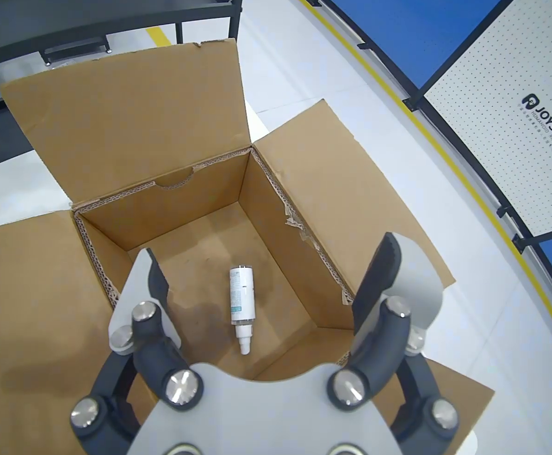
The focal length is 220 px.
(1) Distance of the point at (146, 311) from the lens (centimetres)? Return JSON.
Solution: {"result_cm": 8.0}
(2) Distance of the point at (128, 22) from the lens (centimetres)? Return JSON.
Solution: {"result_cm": 41.0}
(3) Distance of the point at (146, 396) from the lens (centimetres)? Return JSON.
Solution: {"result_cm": 19.0}
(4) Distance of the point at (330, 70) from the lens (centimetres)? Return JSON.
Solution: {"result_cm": 173.1}
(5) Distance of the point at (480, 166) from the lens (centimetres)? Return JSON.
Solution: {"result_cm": 173.9}
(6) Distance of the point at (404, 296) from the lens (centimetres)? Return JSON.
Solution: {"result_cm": 8.1}
